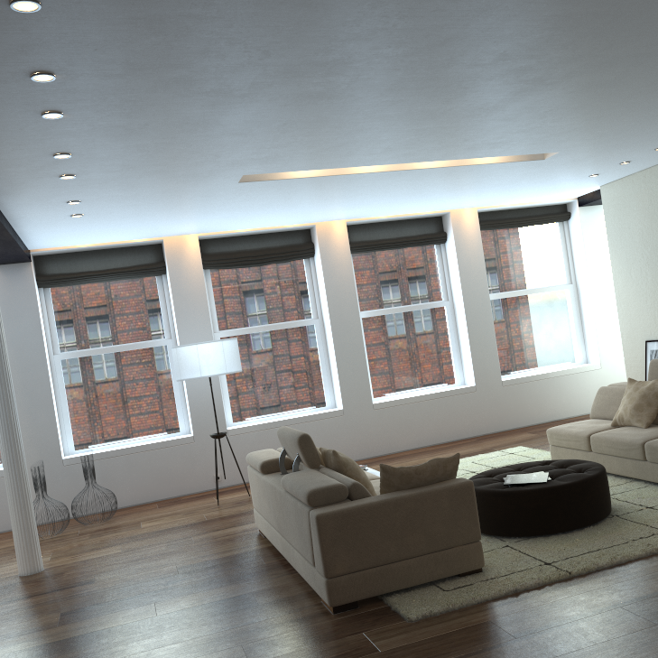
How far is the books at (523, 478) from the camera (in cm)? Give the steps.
Edges: (503, 480), (548, 476)
Physical size ≈ 32.4 cm
Size in pixels = √((548 − 503)² + (480 − 476)²) = 45 px
Focal length ≈ 800 px
Distance = focal length × physical size ÷ size in pixels = 800 × 32.4 ÷ 45 = 576.0 cm
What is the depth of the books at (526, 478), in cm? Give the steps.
Edges: (503, 480), (548, 476)
Physical size ≈ 32.5 cm
Size in pixels = √((548 − 503)² + (480 − 476)²) = 45 px
Distance = focal length × physical size ÷ size in pixels = 800 × 32.5 ÷ 45 = 577.8 cm
